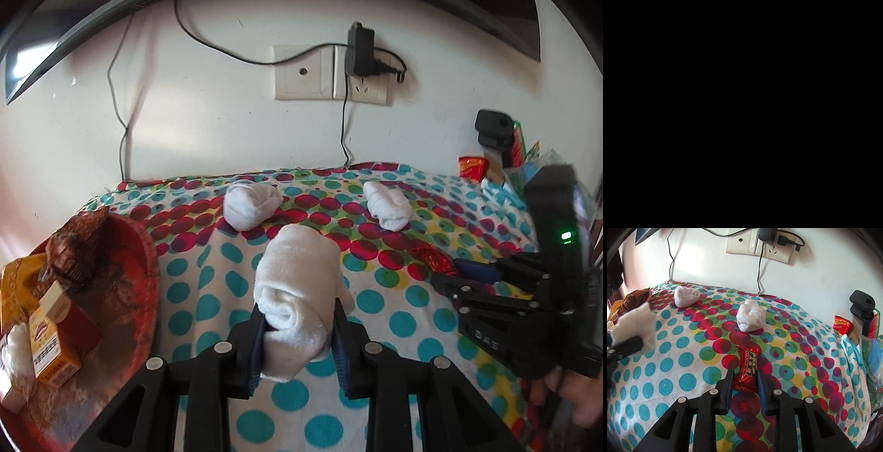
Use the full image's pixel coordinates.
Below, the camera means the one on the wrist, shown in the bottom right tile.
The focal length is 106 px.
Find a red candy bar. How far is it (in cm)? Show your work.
Pixel: (748, 364)
Edges: (745, 392), (749, 348)
Apparent size = √((749 − 745)² + (392 − 348)²) = 44 px
Real size ≈ 5.2 cm
Distance = focal length × real size / apparent size = 106 × 5.2 / 44 = 12.5 cm
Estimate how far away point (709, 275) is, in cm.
28.1
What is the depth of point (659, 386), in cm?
9.9
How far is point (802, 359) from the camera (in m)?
0.157
